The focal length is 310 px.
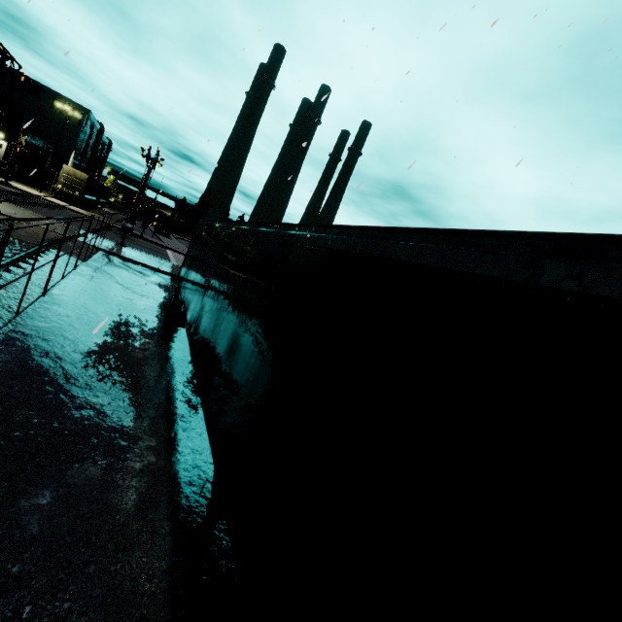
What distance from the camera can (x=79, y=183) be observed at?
123ft

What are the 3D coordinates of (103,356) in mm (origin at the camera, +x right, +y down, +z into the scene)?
(-4743, 1033, 7109)

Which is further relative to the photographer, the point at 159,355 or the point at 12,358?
the point at 159,355

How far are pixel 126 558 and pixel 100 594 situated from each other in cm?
39

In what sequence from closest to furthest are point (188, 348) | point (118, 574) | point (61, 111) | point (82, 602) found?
point (82, 602) → point (118, 574) → point (188, 348) → point (61, 111)

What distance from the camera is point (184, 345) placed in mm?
9992

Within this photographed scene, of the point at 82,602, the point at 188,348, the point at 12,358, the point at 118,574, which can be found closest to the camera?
the point at 82,602

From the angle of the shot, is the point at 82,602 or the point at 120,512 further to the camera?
the point at 120,512

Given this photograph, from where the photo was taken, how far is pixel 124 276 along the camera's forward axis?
49.5ft

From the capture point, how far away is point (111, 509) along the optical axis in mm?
3756

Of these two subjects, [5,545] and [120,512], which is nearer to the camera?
[5,545]

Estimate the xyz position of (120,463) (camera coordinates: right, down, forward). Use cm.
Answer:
(-275, 219, 447)

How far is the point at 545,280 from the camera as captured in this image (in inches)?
48.8

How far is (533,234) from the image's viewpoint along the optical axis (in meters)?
1.35

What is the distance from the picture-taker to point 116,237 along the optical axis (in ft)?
91.1

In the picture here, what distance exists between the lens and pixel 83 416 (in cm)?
506

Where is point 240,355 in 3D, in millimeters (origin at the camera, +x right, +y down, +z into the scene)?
(-883, 554, 3898)

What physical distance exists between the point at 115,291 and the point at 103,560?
10954 mm

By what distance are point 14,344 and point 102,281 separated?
7.20m

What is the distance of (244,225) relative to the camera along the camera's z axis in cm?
617

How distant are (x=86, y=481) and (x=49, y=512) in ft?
1.79

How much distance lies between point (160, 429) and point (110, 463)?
3.87 ft

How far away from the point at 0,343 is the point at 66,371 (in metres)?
1.10
